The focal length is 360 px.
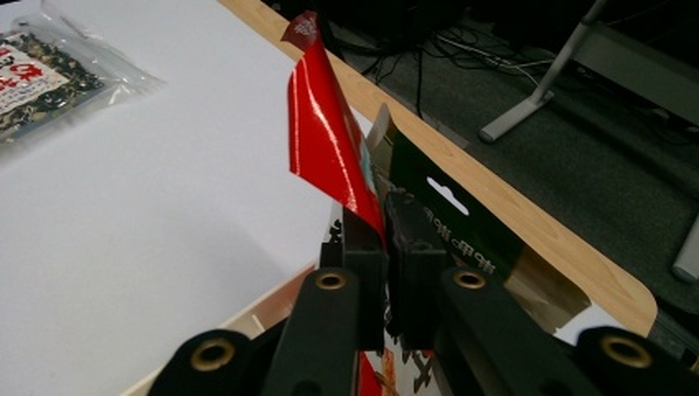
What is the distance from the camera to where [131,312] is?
10.43 inches

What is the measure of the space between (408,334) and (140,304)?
10.20 inches

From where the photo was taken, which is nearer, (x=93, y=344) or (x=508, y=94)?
(x=93, y=344)

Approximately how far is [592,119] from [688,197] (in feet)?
1.547

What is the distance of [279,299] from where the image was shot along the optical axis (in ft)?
0.801

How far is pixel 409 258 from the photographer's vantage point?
0.248 feet

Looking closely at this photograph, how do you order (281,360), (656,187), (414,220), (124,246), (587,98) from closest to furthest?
1. (281,360)
2. (414,220)
3. (124,246)
4. (656,187)
5. (587,98)

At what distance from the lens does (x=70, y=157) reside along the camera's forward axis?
1.103ft

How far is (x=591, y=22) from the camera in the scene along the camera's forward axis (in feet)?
4.129

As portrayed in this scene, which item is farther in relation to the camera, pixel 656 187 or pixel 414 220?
pixel 656 187

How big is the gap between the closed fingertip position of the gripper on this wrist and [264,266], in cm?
20.9

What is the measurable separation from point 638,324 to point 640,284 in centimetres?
4.7

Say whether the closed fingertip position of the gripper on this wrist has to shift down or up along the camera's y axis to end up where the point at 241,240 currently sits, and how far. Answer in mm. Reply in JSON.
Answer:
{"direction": "down", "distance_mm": 27}

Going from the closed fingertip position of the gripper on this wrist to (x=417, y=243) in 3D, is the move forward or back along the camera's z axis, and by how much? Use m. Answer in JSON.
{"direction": "back", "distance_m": 0.033}

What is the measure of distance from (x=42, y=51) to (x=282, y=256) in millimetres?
369

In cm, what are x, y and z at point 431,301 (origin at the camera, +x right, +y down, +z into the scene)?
(1.8, 2.2, 7.7)

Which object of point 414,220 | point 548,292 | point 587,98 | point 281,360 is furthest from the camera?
point 587,98

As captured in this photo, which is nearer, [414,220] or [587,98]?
[414,220]

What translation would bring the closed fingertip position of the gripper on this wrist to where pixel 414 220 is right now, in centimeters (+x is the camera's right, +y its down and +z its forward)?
(0.8, -0.3, -2.3)

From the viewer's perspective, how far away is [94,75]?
39.0 centimetres

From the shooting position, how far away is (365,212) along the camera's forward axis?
0.091 m

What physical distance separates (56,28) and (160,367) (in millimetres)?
433

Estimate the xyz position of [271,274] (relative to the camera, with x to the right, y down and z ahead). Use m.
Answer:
(-0.064, 0.062, 0.296)

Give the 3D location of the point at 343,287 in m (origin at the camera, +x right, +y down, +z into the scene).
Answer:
(-0.001, 0.017, 0.069)

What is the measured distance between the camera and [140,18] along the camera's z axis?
0.478 metres

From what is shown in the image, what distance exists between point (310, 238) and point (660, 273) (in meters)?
1.386

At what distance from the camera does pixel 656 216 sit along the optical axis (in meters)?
1.319
